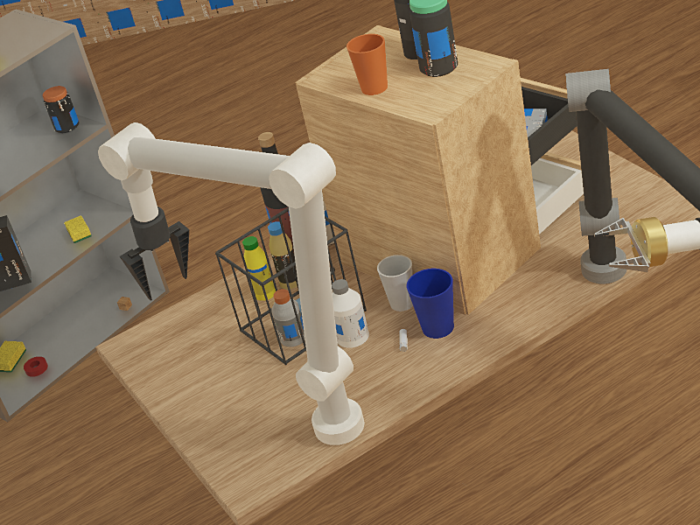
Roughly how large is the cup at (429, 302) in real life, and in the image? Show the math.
Physical size ≈ 13.0 cm
Edges: (429, 268), (431, 338)
Size in the image = √((431 - 429)² + (338 - 268)²) = 70 px
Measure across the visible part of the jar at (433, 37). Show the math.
Physical size ≈ 7.0 cm
Edges: (414, 40), (453, 34)
Size in the image = √((453 - 414)² + (40 - 34)²) = 39 px
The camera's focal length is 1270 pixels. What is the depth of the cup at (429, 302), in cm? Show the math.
Distance = focal length · physical size / size in the image = 1270 · 13.0 / 70 = 235.9 cm
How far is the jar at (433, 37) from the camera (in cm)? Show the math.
Distance = focal length · physical size / size in the image = 1270 · 7.0 / 39 = 227.9 cm
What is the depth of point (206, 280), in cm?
409.0
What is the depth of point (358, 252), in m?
2.579
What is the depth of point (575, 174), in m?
2.621
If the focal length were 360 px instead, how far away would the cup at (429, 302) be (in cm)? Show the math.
Distance = focal length · physical size / size in the image = 360 · 13.0 / 70 = 66.9 cm
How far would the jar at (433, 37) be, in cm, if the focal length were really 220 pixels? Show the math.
Distance = focal length · physical size / size in the image = 220 · 7.0 / 39 = 39.5 cm
